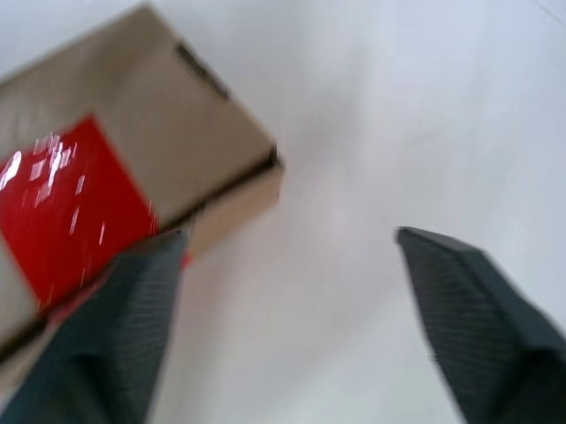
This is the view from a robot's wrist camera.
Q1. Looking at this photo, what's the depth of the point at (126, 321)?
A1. About 0.060 meters.

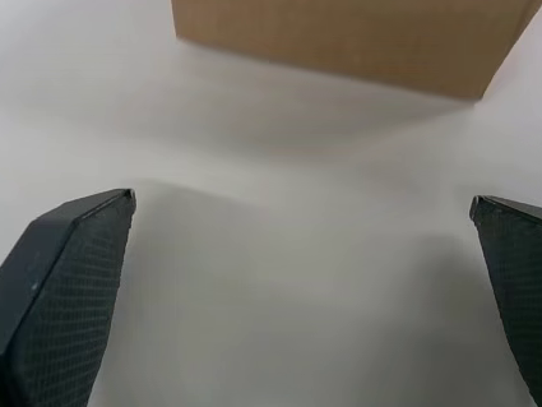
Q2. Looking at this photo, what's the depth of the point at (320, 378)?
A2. About 0.096 meters.

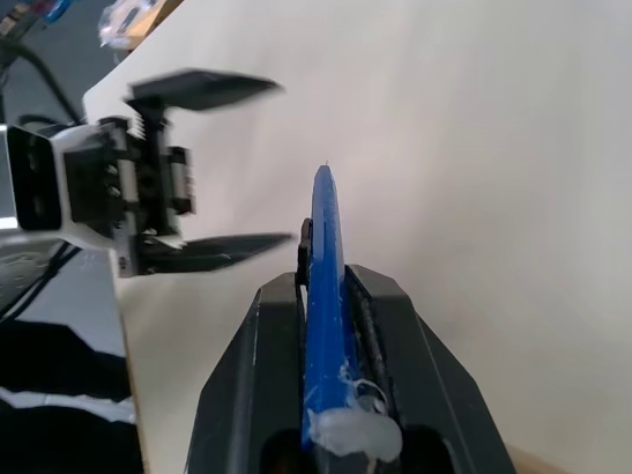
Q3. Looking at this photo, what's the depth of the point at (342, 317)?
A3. About 0.073 meters.

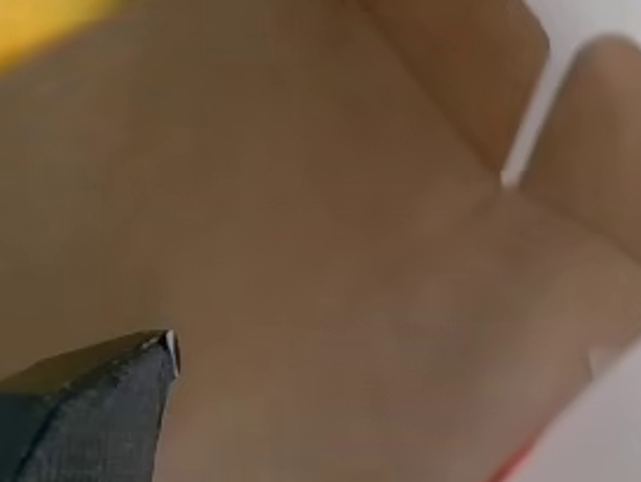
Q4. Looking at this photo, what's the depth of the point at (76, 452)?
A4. About 0.079 meters.

